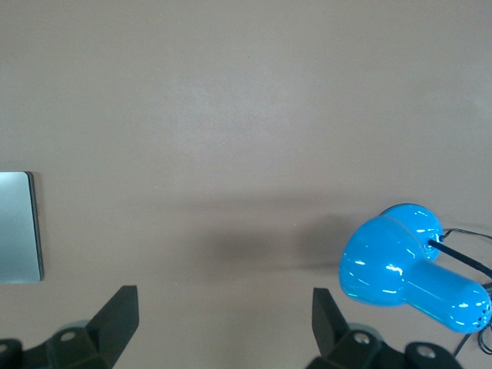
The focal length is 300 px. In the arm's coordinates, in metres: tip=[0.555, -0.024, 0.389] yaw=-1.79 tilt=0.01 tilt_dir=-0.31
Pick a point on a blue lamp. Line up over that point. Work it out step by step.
Blue lamp: pixel (388, 269)
Where the gripper would land: (239, 196)
Error right in the image ≈ 0.172 m
Error up in the image ≈ -0.053 m
Image right, in the arm's axes = (cos(yaw), sin(yaw)) = (cos(-1.79), sin(-1.79)) = (-0.217, -0.976)
Image up, in the arm's axes = (-sin(yaw), cos(yaw)) = (0.976, -0.217)
Move = error right · image right + error up · image up = 0.172 · (-0.217, -0.976) + (-0.053) · (0.976, -0.217) = (-0.089, -0.156) m
New position = tip + move = (0.555, -0.024) + (-0.089, -0.156) = (0.466, -0.180) m
Distance to move = √((-0.089)² + (-0.156)²) = 0.180 m
Lined up already (within 0.02 m)? 0.180 ≥ 0.02, so no
